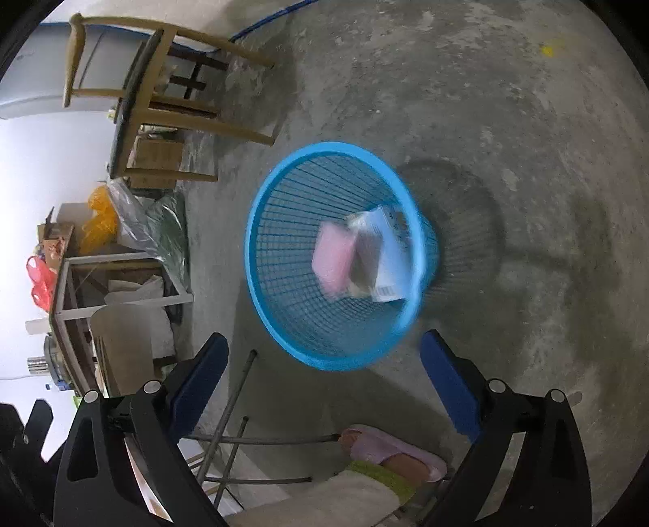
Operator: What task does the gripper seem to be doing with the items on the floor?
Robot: Putting items into a container
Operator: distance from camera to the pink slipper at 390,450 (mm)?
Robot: 420 mm
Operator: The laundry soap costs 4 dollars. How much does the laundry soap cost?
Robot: The laundry soap costs 4 dollars.
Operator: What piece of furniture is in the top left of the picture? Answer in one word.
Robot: Chair
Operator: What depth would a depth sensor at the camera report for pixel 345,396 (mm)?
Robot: 528 mm
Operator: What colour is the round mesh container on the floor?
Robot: It is blue.
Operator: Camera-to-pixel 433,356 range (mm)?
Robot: 97 mm
